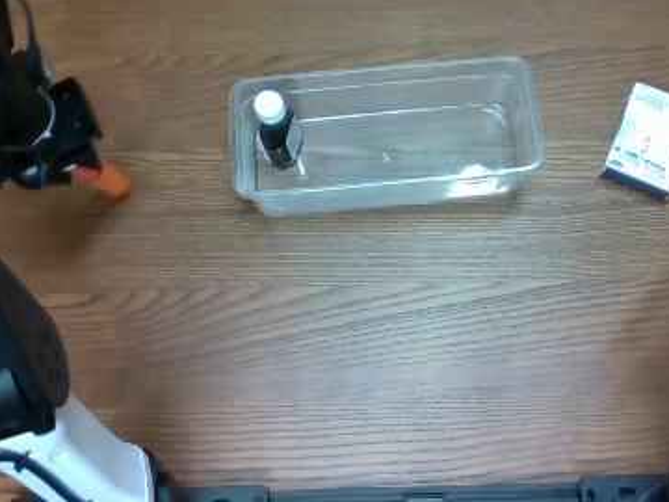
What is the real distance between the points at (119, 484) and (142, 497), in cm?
3.3
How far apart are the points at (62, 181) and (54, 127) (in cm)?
8.7
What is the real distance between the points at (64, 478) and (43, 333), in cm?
12.8
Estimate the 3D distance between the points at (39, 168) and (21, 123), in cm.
6.2
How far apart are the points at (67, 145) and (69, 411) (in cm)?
25.0
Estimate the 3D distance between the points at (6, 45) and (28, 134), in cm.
9.7
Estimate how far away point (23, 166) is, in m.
0.729
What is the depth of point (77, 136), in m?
0.734
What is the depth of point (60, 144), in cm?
73.3
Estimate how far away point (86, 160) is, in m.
0.758
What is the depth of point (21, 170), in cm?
72.8
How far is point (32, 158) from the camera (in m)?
0.728
